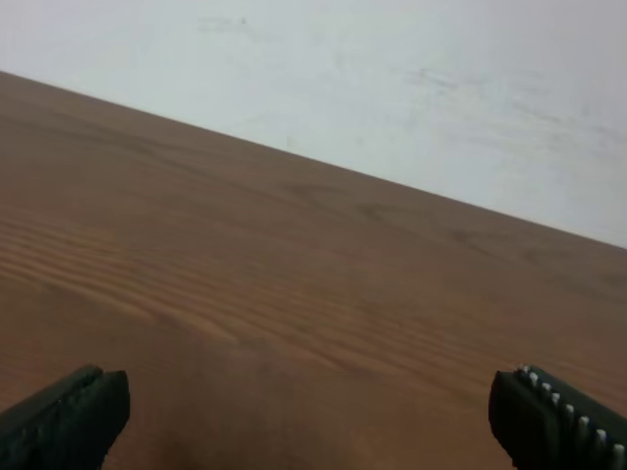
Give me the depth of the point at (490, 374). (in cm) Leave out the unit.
35.8

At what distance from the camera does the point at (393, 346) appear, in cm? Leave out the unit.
35.7

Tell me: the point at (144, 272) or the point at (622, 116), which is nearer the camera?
point at (144, 272)

